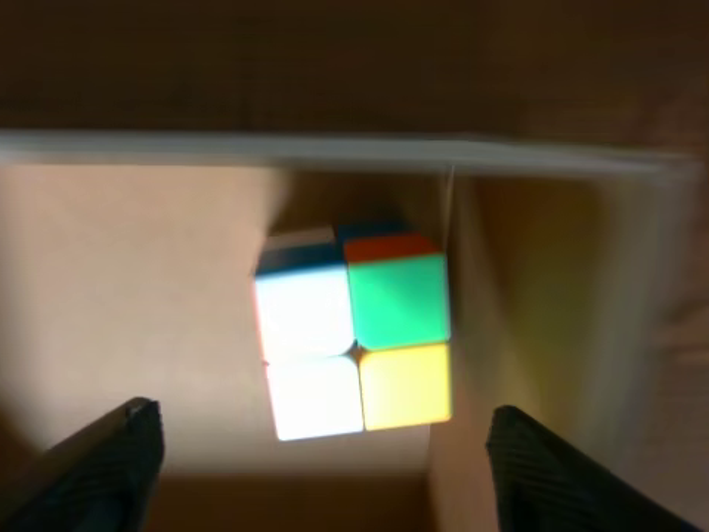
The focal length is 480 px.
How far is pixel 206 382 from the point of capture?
7.36 inches

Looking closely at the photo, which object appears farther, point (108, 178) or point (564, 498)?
point (108, 178)

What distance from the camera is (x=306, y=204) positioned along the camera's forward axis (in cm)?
17.1

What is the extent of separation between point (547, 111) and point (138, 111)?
141 millimetres

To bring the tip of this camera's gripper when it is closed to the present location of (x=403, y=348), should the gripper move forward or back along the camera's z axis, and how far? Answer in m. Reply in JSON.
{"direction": "forward", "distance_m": 0.037}

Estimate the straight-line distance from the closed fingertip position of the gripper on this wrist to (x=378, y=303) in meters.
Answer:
0.04

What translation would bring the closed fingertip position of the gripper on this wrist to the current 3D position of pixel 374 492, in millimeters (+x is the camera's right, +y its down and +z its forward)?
(15, 62, 111)

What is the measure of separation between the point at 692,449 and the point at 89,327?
258 mm

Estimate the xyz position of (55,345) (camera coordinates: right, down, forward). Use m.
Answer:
(-0.116, 0.031, 0.177)

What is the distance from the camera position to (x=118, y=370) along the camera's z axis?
18.3 centimetres

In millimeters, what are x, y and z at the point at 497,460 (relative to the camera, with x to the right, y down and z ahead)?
(28, 38, 95)

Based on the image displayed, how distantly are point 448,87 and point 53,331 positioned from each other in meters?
0.17

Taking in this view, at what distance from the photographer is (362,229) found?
0.527 ft

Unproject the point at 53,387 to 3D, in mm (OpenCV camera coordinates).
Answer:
(-119, 48, 181)

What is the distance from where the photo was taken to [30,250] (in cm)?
16.6

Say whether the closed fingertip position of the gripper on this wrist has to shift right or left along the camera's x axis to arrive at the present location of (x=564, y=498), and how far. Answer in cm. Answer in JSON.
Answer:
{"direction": "right", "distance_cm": 3.7}

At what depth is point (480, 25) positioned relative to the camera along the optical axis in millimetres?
161

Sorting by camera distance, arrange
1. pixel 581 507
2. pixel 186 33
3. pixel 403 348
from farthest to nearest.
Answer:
pixel 186 33, pixel 403 348, pixel 581 507

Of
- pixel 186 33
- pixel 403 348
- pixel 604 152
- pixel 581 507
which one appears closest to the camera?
pixel 581 507

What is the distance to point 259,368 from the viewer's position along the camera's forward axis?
18.7 cm

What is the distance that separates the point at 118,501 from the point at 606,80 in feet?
0.62

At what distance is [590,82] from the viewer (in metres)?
0.17

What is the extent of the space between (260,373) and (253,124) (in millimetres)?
94

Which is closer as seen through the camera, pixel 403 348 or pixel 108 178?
pixel 403 348

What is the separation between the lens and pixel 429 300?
128 mm

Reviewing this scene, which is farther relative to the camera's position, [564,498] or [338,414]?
[338,414]
